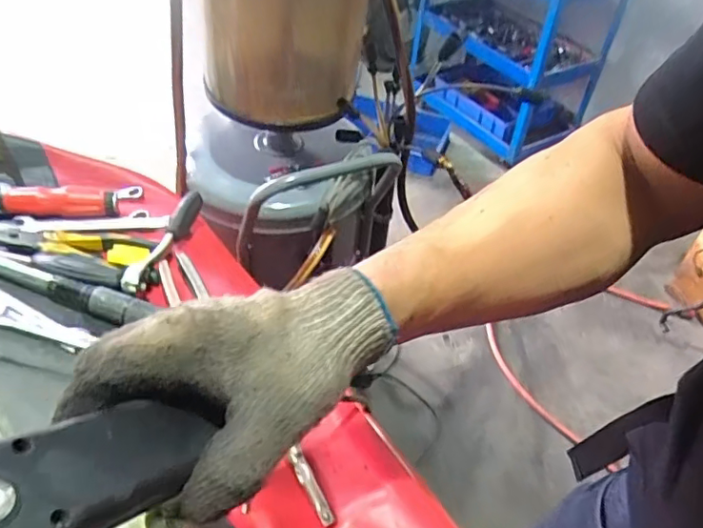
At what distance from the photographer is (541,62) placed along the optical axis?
2.219 m

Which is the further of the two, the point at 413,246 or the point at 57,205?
the point at 57,205

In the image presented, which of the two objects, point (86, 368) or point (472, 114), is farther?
point (472, 114)

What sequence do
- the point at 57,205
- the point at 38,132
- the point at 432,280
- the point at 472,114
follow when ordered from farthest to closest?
1. the point at 472,114
2. the point at 38,132
3. the point at 57,205
4. the point at 432,280

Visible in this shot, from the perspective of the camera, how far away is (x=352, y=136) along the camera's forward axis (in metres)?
1.028

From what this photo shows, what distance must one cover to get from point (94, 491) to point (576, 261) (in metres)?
0.281

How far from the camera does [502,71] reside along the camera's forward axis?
2450 mm

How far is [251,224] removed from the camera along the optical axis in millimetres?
983

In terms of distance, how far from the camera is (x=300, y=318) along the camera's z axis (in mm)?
282

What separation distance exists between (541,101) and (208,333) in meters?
2.336

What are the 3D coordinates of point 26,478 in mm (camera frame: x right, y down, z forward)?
(-116, 77, 206)

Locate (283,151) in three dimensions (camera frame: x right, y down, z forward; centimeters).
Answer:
(-13.1, -21.6, 110.5)

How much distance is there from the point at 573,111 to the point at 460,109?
0.481m

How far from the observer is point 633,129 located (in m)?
0.351

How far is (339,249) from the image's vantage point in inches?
45.82

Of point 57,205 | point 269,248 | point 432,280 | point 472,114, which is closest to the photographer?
point 432,280

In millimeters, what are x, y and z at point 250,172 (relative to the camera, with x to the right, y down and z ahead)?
(-189, -171, 1074)

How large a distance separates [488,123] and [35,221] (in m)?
2.220

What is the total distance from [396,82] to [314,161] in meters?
0.199

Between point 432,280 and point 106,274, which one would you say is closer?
point 432,280

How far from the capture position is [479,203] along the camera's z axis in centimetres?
35.3

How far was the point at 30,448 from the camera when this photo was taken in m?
0.216

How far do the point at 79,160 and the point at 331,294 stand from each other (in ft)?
1.605
